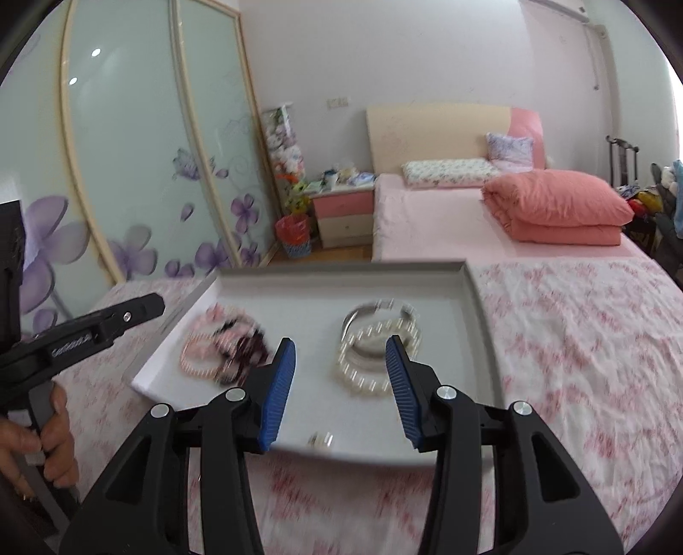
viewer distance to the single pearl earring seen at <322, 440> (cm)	15.3
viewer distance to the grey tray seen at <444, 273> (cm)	27.4
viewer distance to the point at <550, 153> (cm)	160.2
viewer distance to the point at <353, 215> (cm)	189.7
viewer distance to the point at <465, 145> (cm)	170.8
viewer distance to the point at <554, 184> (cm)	78.1
